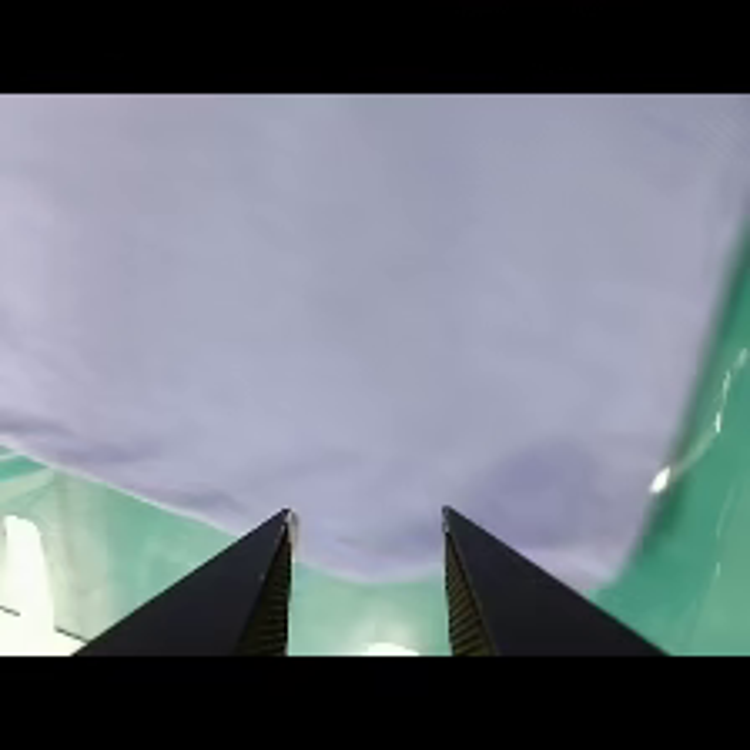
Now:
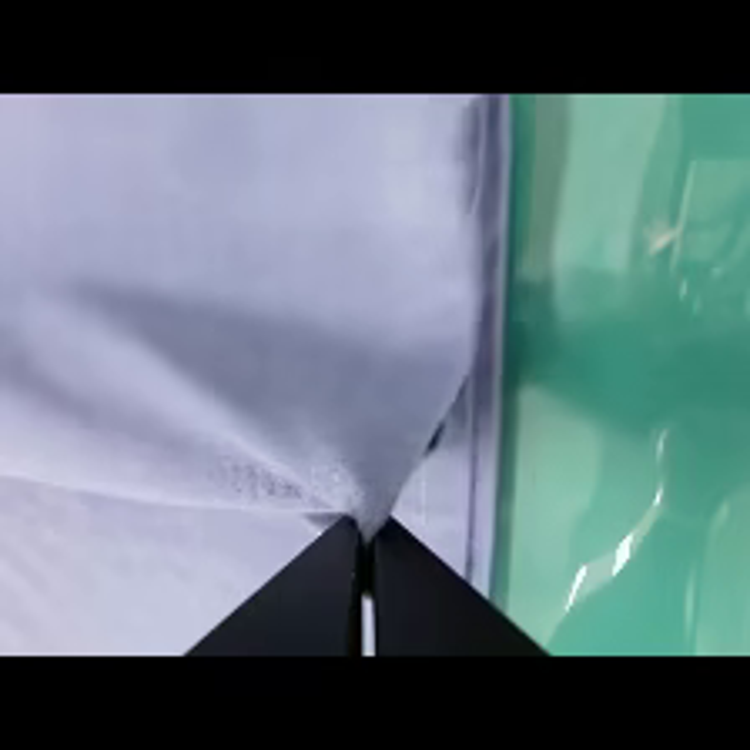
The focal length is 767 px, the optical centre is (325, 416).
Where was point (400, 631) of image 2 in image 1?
on the gripper
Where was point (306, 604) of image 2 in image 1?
on the gripper
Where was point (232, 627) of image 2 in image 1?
on the gripper
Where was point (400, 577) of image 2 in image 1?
on the gripper
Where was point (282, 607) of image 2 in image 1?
on the gripper
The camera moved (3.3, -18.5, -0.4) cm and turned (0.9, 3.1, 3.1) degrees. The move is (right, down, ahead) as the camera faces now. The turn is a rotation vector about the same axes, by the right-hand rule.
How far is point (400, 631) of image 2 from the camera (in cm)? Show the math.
Same point in image 1: it moves with the camera, so can't triangulate
Depth ≈ 11.6 cm
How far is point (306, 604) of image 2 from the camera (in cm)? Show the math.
Same point in image 1: it moves with the camera, so can't triangulate
Depth ≈ 11.8 cm
